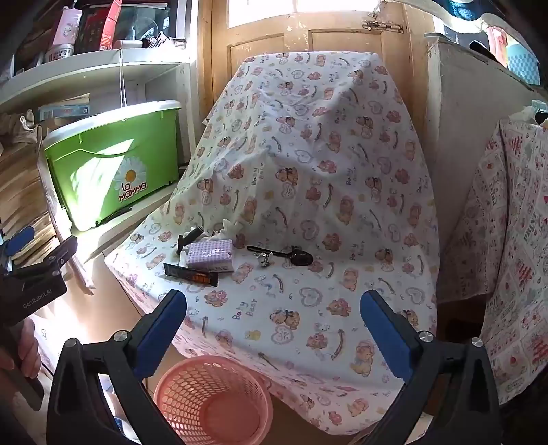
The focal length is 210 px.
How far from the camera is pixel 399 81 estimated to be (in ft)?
1.257

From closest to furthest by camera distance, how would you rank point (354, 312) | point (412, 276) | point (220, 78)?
1. point (354, 312)
2. point (412, 276)
3. point (220, 78)

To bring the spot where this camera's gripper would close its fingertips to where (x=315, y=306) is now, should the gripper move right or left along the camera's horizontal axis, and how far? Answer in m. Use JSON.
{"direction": "right", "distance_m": 0.054}

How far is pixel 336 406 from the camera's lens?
0.232 meters

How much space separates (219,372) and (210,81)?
96.7 cm

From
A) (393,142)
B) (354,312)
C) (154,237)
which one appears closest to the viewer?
(354,312)

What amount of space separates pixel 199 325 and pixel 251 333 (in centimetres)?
6.9

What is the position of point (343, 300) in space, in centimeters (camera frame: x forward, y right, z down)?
(26.7, 9.6, 9.6)

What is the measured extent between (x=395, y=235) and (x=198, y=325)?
0.350 metres

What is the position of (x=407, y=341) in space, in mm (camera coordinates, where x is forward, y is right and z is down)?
(60, 51, 42)

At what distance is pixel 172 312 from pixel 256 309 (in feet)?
0.607

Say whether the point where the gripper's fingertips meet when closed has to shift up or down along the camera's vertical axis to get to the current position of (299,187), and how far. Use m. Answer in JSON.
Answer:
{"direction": "up", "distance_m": 0.108}

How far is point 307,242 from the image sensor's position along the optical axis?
360mm

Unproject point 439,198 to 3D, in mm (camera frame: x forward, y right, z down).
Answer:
(388, 401, -77)

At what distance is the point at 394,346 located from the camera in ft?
0.217

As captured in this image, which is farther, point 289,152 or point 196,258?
point 289,152

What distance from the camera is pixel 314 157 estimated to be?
0.346 m

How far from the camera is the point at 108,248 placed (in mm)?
416

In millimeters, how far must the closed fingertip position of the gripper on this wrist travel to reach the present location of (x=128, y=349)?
93

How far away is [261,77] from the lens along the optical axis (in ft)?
1.409

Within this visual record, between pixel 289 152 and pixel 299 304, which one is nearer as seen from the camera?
pixel 299 304

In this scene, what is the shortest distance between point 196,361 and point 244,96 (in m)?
0.635

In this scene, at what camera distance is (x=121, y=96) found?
53.9 cm

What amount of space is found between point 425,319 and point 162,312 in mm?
305

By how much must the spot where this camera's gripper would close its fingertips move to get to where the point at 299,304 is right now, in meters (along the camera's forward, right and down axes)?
(0.139, 0.034, 0.062)

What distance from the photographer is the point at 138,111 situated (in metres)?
0.406

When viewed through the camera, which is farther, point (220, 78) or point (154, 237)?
point (220, 78)
